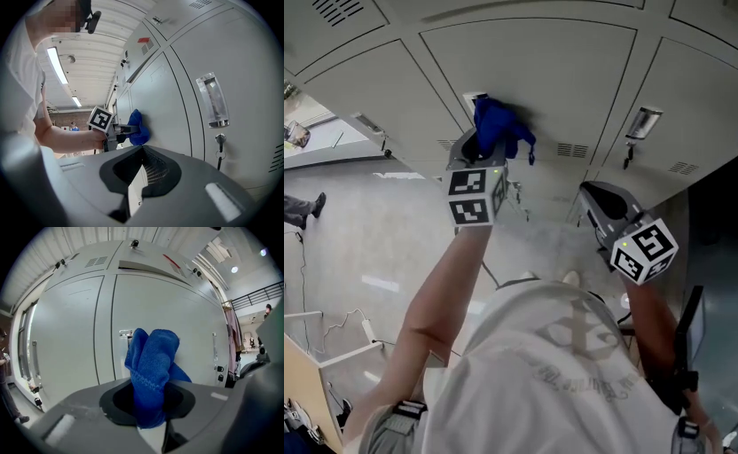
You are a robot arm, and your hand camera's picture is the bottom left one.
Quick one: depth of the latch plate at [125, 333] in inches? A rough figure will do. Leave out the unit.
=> 4
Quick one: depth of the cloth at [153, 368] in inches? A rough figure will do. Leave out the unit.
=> 3
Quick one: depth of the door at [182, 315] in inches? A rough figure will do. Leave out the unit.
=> 6
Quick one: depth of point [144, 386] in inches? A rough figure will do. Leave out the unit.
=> 3
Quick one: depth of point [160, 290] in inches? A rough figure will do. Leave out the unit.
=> 5
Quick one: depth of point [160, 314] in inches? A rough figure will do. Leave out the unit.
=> 5
